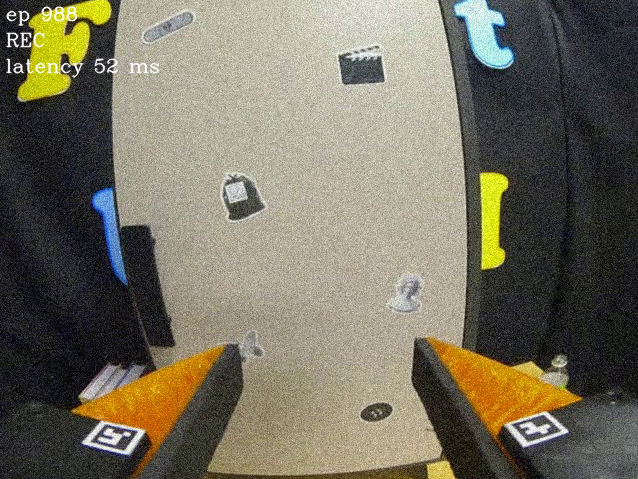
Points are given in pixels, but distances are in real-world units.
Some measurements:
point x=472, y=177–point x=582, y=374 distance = 42 inches
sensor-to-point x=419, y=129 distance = 15 inches
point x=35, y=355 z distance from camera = 31 inches
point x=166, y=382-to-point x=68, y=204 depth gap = 25 inches
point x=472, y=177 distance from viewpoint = 15 inches
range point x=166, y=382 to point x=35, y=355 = 41 inches
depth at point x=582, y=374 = 36 inches
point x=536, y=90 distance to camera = 32 inches
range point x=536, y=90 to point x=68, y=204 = 50 inches
